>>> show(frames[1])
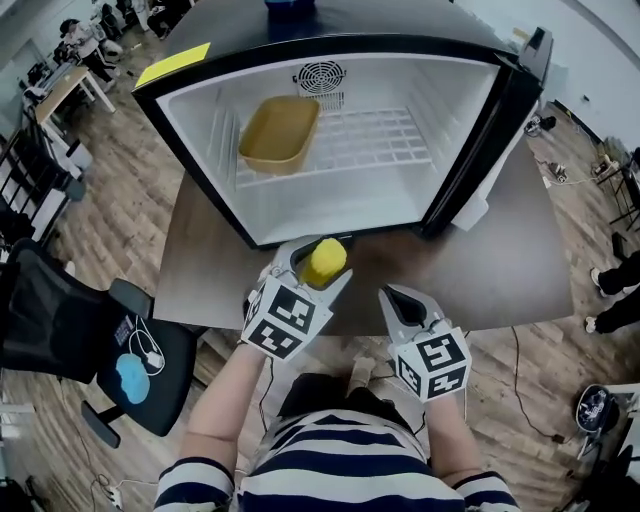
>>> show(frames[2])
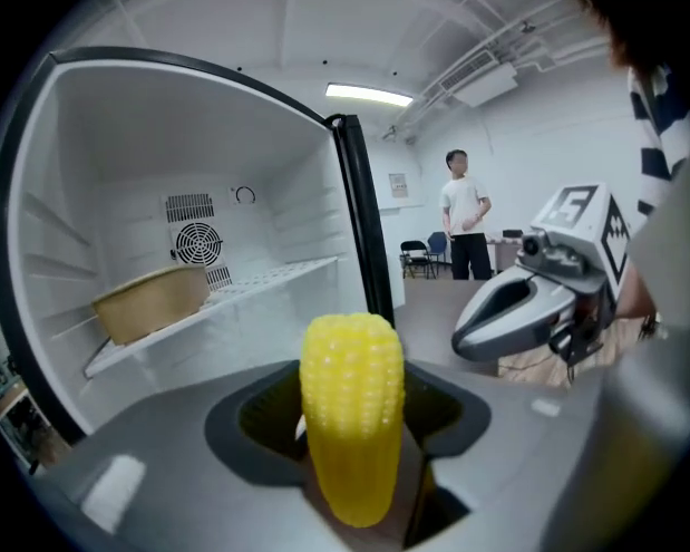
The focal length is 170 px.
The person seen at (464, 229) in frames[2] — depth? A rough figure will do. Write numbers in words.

One hundred forty-six centimetres

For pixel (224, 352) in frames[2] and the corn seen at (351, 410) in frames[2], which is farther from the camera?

Pixel (224, 352) in frames[2]

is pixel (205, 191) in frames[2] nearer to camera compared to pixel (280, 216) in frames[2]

Yep

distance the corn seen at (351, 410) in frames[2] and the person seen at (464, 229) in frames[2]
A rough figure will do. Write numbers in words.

One hundred ninety-one centimetres

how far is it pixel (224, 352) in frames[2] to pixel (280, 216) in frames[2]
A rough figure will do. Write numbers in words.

Thirty-two centimetres

